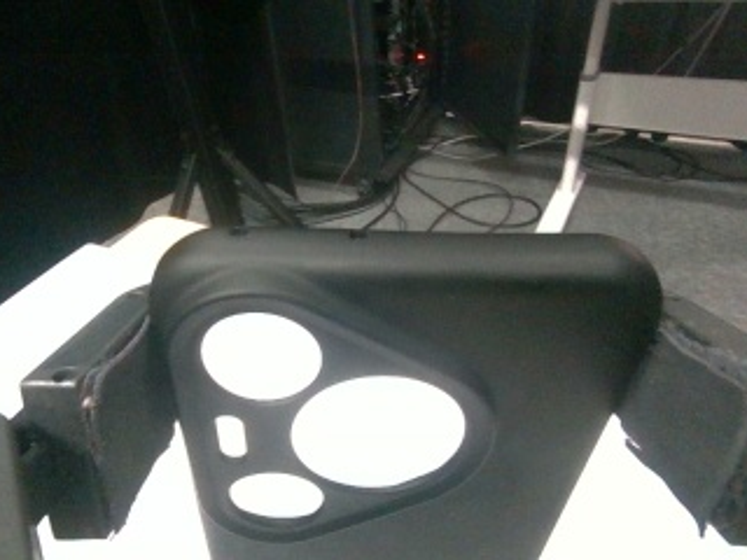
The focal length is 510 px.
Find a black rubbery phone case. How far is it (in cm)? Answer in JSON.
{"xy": [510, 318], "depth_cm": 7.6}
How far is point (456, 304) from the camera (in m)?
0.075
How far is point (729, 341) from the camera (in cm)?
7.2
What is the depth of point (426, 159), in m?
1.911
